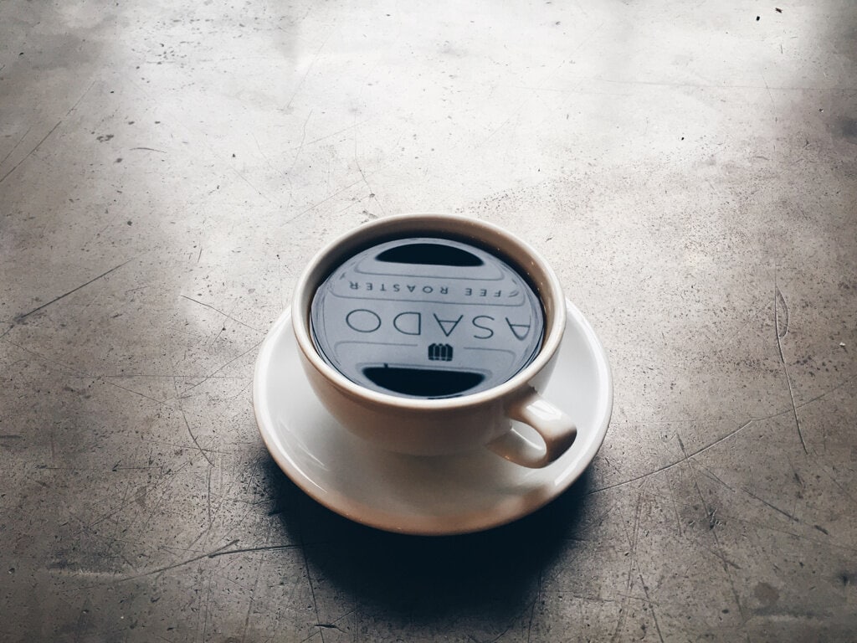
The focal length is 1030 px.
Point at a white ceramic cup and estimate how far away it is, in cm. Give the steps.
Pixel: (443, 413)
Opposite edges: (308, 265), (567, 449)
Apparent size = sqrt((567 - 308)^2 + (449 - 265)^2) = 318 px
Physical size: about 11.6 cm
Distance = focal length * physical size / apparent size = 1030 * 11.6 / 318 = 37.6 cm
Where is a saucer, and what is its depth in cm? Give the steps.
Pixel: (420, 475)
Opposite edges: (269, 450), (600, 444)
Apparent size = sqrt((600 - 269)^2 + (450 - 444)^2) = 331 px
Physical size: about 12.8 cm
Distance = focal length * physical size / apparent size = 1030 * 12.8 / 331 = 39.8 cm
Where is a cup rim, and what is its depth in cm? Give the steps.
Pixel: (464, 234)
Opposite edges: (294, 297), (564, 302)
Apparent size = sqrt((564 - 294)^2 + (302 - 297)^2) = 270 px
Physical size: about 10.6 cm
Distance = focal length * physical size / apparent size = 1030 * 10.6 / 270 = 40.4 cm
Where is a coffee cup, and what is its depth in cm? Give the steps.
Pixel: (413, 321)
Opposite edges: (308, 264), (575, 429)
Apparent size = sqrt((575 - 308)^2 + (429 - 264)^2) = 314 px
Physical size: about 12.1 cm
Distance = focal length * physical size / apparent size = 1030 * 12.1 / 314 = 39.7 cm
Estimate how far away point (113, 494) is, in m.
0.427
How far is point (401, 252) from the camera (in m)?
0.426
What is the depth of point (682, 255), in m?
0.527
